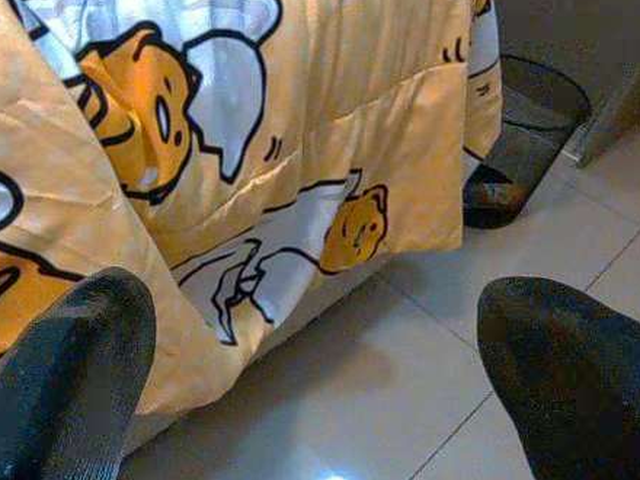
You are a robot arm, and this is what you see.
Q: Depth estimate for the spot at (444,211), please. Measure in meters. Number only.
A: 0.725
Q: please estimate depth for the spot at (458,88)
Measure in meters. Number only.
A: 0.651
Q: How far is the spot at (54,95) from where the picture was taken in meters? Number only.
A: 0.325
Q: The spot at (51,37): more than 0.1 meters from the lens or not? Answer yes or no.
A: yes
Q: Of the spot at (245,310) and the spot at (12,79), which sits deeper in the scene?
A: spot at (245,310)
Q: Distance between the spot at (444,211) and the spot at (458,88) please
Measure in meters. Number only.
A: 0.150
